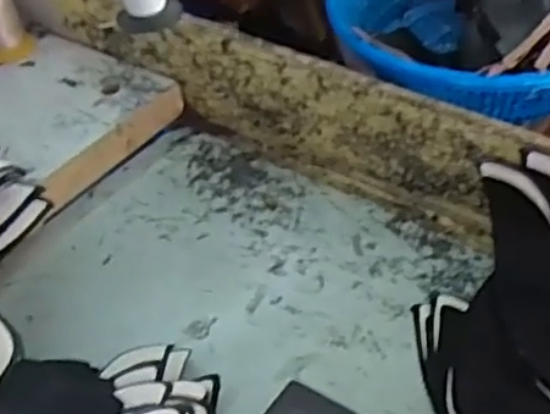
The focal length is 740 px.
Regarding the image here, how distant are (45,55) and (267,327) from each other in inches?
18.25

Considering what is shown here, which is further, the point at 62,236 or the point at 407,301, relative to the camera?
the point at 62,236

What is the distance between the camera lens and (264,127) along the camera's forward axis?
74.5 cm

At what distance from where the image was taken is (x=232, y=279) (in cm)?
63.0

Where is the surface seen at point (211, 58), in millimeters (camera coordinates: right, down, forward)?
(-60, -142, 727)

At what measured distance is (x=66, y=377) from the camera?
0.537 metres

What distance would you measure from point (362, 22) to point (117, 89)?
0.749 metres

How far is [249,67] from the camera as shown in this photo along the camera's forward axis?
0.698 meters

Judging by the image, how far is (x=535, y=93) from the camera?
1097 millimetres

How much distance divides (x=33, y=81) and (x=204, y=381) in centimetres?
42.8

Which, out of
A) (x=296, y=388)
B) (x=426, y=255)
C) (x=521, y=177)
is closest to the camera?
(x=296, y=388)

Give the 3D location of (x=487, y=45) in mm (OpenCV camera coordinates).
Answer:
(334, -253, 1154)

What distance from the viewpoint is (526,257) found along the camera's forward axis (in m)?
0.555

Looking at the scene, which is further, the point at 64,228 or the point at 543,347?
the point at 64,228

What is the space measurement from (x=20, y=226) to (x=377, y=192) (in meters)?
0.314

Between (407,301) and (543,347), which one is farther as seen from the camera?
(407,301)

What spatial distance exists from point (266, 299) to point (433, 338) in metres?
0.143

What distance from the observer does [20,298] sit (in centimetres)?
63.1

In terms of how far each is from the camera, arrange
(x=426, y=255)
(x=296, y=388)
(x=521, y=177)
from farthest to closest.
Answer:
1. (x=426, y=255)
2. (x=521, y=177)
3. (x=296, y=388)

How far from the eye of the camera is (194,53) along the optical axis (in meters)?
0.740

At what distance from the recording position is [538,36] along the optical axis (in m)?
1.101

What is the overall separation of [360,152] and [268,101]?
0.340 feet

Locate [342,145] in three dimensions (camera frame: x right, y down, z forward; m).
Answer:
(0.063, -0.057, 0.691)
